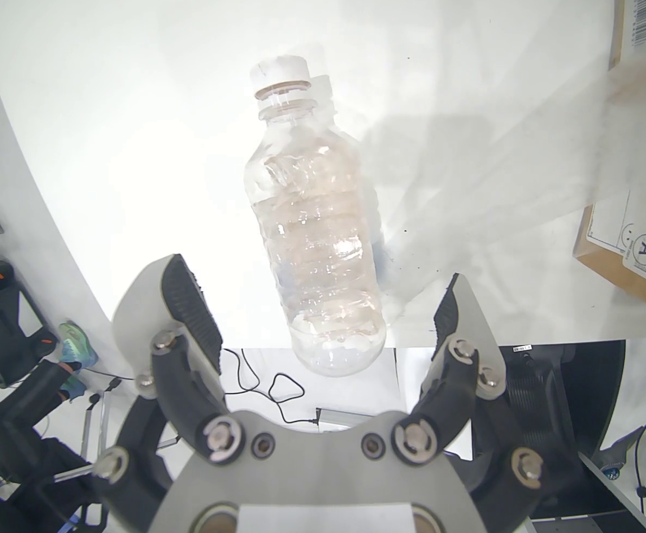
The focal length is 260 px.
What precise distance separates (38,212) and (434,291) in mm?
1549

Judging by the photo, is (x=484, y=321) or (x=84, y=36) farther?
(x=84, y=36)

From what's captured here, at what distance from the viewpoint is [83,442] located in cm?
138.4

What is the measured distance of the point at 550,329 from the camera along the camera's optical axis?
0.635 feet

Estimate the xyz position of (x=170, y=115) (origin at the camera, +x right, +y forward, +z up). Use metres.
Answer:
(-0.108, 0.175, 0.106)

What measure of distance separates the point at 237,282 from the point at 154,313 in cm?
13.9

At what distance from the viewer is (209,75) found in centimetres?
16.0

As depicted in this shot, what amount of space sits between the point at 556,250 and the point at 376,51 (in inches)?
6.75

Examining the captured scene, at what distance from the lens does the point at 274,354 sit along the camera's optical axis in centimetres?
112.2

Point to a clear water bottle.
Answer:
(315, 234)

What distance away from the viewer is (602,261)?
0.143 m

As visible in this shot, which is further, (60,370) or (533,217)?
(60,370)

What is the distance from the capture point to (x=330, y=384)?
113.1 cm

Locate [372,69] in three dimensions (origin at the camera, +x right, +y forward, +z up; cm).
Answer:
(2.9, 14.5, 11.4)

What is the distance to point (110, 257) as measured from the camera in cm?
24.0

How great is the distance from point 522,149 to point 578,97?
0.038 metres

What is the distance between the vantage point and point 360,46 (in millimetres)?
141

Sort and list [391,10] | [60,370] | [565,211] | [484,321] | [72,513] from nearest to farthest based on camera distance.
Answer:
[484,321]
[391,10]
[565,211]
[72,513]
[60,370]
